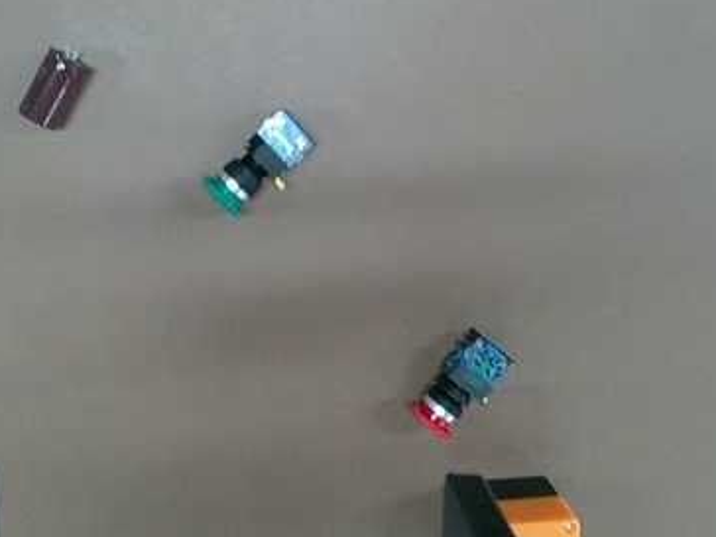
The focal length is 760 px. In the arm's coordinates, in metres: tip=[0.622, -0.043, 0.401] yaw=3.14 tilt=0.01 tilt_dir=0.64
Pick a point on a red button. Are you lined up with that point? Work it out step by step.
Red button: at (459, 386)
Going straight down, the gripper lands at: (261, 226)
Error right in the image ≈ 0.143 m
Error up in the image ≈ -0.118 m
Image right, in the arm's axes = (cos(yaw), sin(yaw)) = (cos(3.14), sin(3.14)) = (-1.000, 0.002)
Image up, in the arm's axes = (-sin(yaw), cos(yaw)) = (-0.002, -1.000)
Move = error right × image right + error up × image up = 0.143 × (-1.000, 0.002) + (-0.118) × (-0.002, -1.000) = (-0.143, 0.118) m
Goal = tip + move = (0.622, -0.043) + (-0.143, 0.118) = (0.479, 0.075) m
Distance to move = √((-0.143)² + 0.118²) = 0.185 m
Lined up (within 0.02 m)? 0.185 ≥ 0.02, so no
